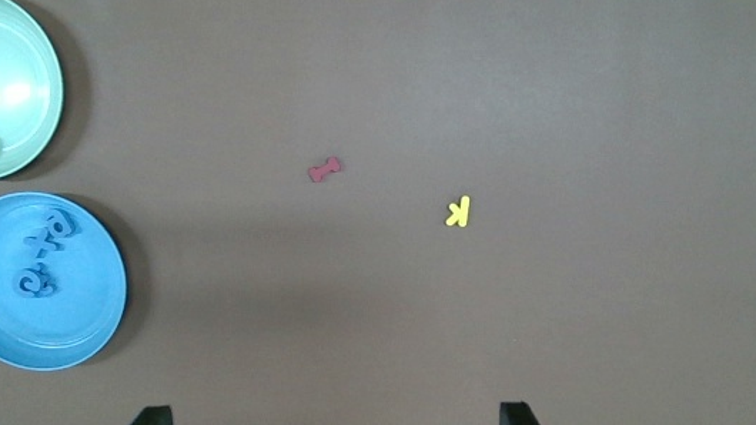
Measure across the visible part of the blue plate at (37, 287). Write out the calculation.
Actual size ≈ 19.8 cm
Edges: (37, 193), (37, 370)
Size in the image = 370 - 193 = 177 px
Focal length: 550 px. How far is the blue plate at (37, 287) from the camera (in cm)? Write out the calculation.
Depth = focal length * actual size / size in the image = 550 * 19.8 / 177 = 61.5 cm
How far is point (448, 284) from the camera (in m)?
0.607
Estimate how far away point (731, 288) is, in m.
0.599
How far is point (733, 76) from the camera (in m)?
0.571
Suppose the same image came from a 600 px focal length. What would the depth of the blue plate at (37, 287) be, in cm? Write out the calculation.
Depth = focal length * actual size / size in the image = 600 * 19.8 / 177 = 67.1 cm
